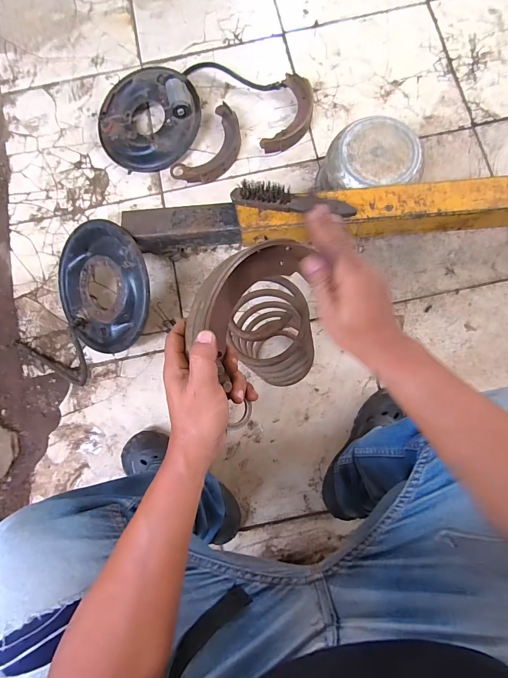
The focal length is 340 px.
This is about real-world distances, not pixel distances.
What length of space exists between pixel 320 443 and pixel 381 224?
46.3cm

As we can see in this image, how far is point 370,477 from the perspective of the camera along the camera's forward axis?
53.5cm

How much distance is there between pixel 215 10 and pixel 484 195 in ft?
2.903

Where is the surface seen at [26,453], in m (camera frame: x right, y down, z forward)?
(-0.509, 0.256, 0.751)

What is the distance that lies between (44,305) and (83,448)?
1.178ft

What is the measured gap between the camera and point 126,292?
27.01 inches

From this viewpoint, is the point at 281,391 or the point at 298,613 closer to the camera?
the point at 298,613

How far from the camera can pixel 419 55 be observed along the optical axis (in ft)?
2.866

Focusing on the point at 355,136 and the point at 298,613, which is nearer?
the point at 298,613

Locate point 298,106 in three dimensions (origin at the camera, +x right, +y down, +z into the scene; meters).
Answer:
(0.112, -0.592, 0.854)

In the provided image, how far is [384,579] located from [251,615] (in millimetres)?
138

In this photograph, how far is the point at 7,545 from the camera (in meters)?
0.288

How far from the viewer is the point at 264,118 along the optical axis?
873 mm

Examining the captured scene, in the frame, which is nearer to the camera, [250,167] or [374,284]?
[374,284]

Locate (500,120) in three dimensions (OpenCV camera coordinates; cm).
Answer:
(61.0, -54.0, 83.0)

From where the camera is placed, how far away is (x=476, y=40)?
86.3 cm

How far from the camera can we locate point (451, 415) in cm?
29.6

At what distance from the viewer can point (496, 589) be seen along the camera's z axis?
0.998ft

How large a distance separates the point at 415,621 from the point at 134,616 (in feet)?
0.860

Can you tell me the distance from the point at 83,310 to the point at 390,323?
669mm

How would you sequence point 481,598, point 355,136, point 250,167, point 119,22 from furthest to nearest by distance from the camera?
1. point 119,22
2. point 250,167
3. point 355,136
4. point 481,598

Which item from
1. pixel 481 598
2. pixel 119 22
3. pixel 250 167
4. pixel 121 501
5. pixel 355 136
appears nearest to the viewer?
pixel 481 598

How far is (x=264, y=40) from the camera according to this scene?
910mm
